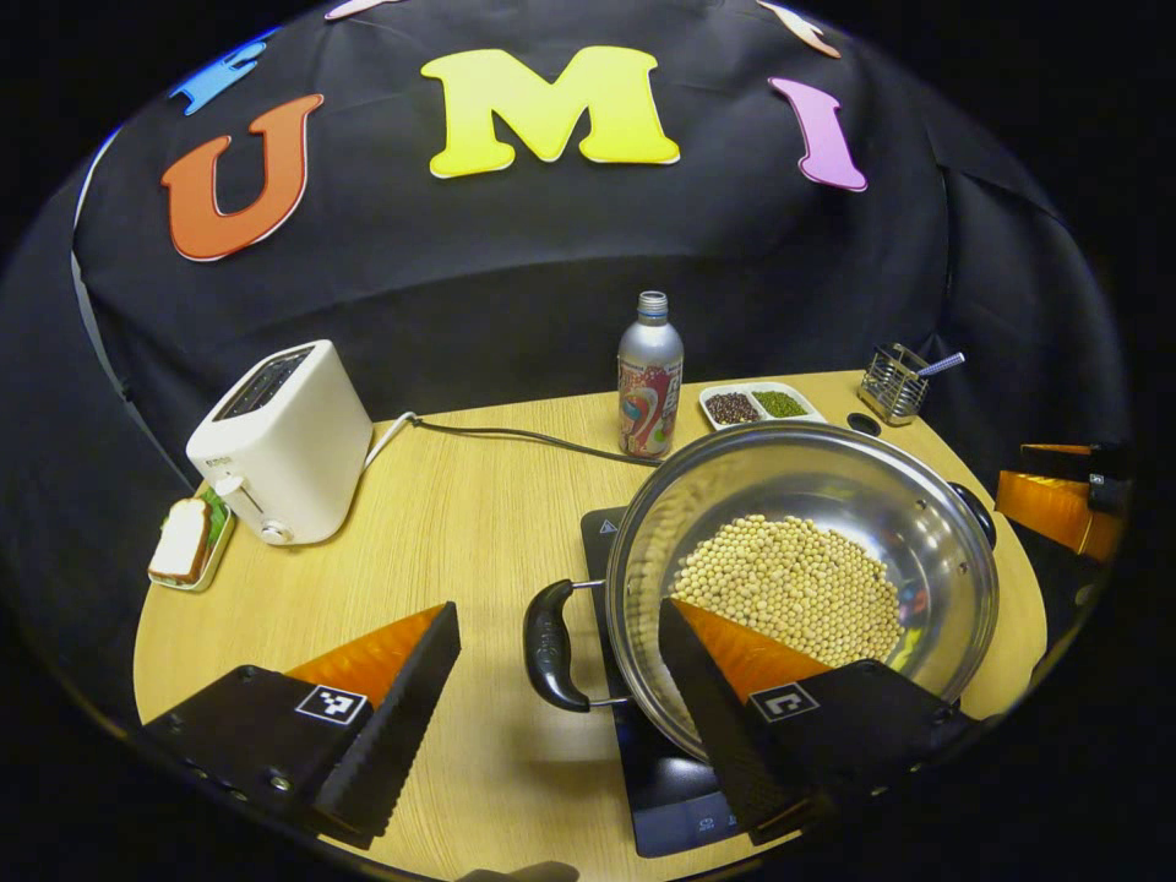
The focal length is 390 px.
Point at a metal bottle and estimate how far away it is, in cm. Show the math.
Pixel: (652, 344)
Endpoints: (619, 373), (681, 373)
Apparent size = 681 − 619 = 62 px
Real size ≈ 5.7 cm
Distance from the camera = focal length × real size / apparent size = 390 × 5.7 / 62 = 35.9 cm
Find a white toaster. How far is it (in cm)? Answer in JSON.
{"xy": [277, 445], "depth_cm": 27.4}
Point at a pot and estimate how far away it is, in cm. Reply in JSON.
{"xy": [772, 469], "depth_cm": 24.2}
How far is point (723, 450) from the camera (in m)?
0.224
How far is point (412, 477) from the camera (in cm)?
41.9
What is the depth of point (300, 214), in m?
0.335
